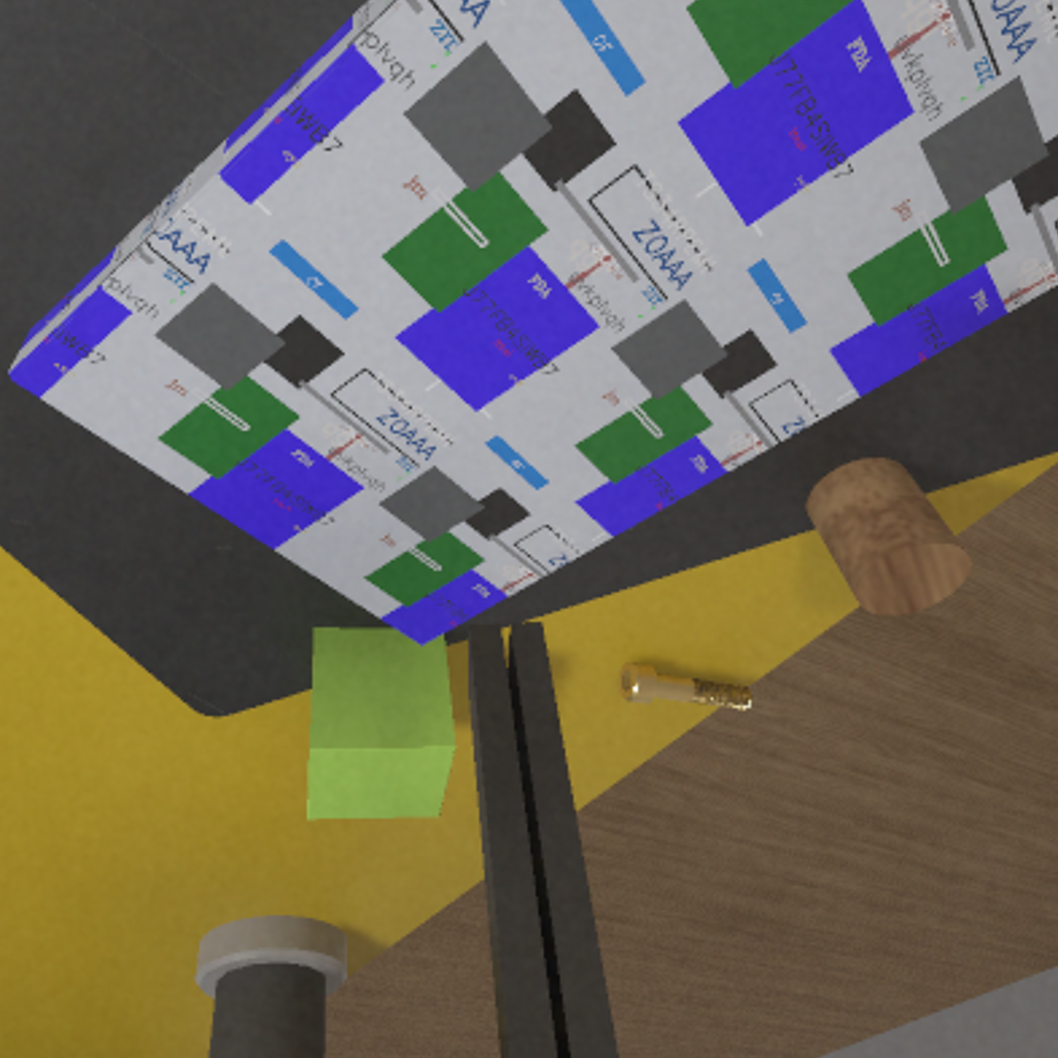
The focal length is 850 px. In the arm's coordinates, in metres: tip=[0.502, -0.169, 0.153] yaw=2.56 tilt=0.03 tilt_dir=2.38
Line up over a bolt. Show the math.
Bolt: at (652, 682)
Where the gripper would land: (433, 223)
Gap right in the image ≈ 0.085 m
Gap up in the image ≈ -0.212 m
Image right, in the arm's axes = (cos(yaw), sin(yaw)) = (cos(2.56), sin(2.56)) = (-0.836, 0.549)
Image up, in the arm's axes = (-sin(yaw), cos(yaw)) = (-0.549, -0.836)
Move = gap right * image right + gap up * image up = 0.085 * (-0.836, 0.549) + (-0.212) * (-0.549, -0.836) = (0.045, 0.224) m
New position = tip + move = (0.502, -0.169) + (0.045, 0.224) = (0.547, 0.055) m
Distance to move = sqrt(0.045^2 + 0.224^2) = 0.228 m
Lined up already (within 0.02 m)? 0.228 >= 0.02, so no
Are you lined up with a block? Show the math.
Block: at (378, 725)
Where the gripper would land: (433, 223)
Gap right in the image ≈ -0.024 m
Gap up in the image ≈ -0.178 m
Image right, in the arm's axes = (cos(yaw), sin(yaw)) = (cos(2.56), sin(2.56)) = (-0.836, 0.549)
Image up, in the arm's axes = (-sin(yaw), cos(yaw)) = (-0.549, -0.836)
Move = gap right * image right + gap up * image up = -0.024 * (-0.836, 0.549) + (-0.178) * (-0.549, -0.836) = (0.118, 0.136) m
New position = tip + move = (0.502, -0.169) + (0.118, 0.136) = (0.620, -0.033) m
Distance to move = sqrt(0.118^2 + 0.136^2) = 0.180 m
Lined up (within 0.02 m)? 0.180 >= 0.02, so no
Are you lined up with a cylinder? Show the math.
Cylinder: at (887, 537)
Where the gripper would land: (433, 223)
Gap right in the image ≈ 0.137 m
Gap up in the image ≈ -0.108 m
Image right, in the arm's axes = (cos(yaw), sin(yaw)) = (cos(2.56), sin(2.56)) = (-0.836, 0.549)
Image up, in the arm's axes = (-sin(yaw), cos(yaw)) = (-0.549, -0.836)
Move = gap right * image right + gap up * image up = 0.137 * (-0.836, 0.549) + (-0.108) * (-0.549, -0.836) = (-0.055, 0.166) m
New position = tip + move = (0.502, -0.169) + (-0.055, 0.166) = (0.447, -0.003) m
Distance to move = sqrt((-0.055)^2 + 0.166^2) = 0.175 m
Lined up (within 0.02 m)? 0.175 >= 0.02, so no
